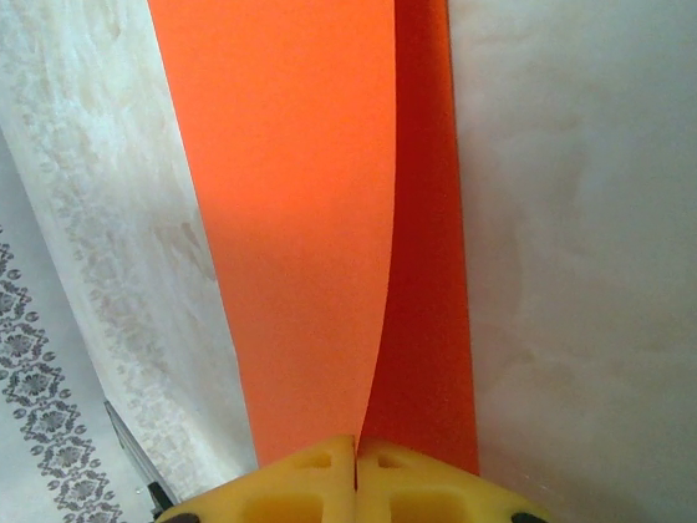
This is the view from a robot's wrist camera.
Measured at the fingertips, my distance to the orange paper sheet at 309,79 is 0.072 meters.
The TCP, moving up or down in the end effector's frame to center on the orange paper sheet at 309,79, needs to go 0.066 meters up.
